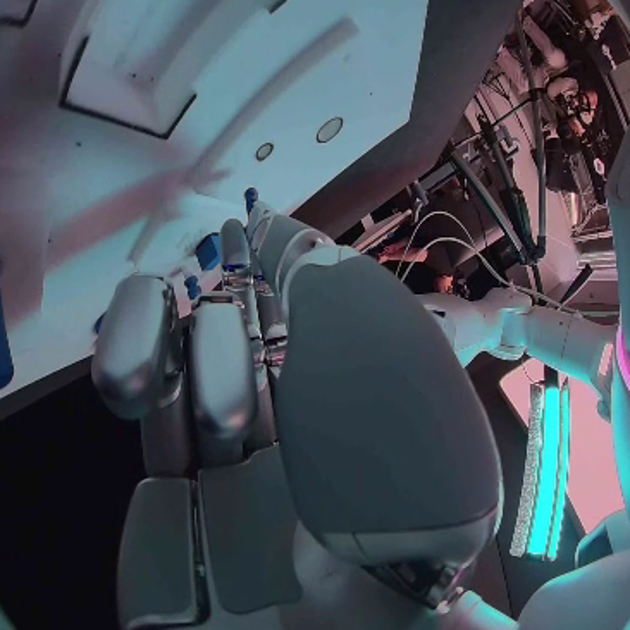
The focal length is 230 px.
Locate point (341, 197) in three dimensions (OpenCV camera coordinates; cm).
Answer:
(4.2, -14.8, 34.3)

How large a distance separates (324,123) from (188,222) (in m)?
0.109

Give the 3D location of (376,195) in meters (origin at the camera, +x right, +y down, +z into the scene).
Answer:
(0.132, -0.206, 0.461)

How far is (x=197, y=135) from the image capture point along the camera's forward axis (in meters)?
0.089

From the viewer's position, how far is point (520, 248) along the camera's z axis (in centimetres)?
49.9

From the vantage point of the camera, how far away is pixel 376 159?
10.89 inches

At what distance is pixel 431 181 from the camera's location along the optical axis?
1108mm

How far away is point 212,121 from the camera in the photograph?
87 millimetres

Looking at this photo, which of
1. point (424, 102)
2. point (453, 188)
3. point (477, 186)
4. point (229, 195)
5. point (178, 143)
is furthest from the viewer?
point (453, 188)

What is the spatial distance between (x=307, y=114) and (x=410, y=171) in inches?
16.35

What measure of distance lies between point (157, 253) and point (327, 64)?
147mm

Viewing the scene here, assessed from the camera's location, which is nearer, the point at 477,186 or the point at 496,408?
the point at 477,186

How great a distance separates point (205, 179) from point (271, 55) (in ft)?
0.227

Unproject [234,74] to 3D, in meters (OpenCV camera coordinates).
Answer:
(-0.033, -0.079, 0.072)

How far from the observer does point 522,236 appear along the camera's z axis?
50.7cm

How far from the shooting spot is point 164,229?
13.0 centimetres

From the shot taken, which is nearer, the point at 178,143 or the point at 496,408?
the point at 178,143

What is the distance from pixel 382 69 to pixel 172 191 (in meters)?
0.146

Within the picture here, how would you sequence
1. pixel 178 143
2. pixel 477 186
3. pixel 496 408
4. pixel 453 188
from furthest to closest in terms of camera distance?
1. pixel 496 408
2. pixel 453 188
3. pixel 477 186
4. pixel 178 143

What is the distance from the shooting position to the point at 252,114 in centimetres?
9.6

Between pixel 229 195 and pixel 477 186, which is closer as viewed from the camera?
pixel 229 195

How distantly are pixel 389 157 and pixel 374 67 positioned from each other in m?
0.209

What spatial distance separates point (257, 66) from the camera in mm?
74
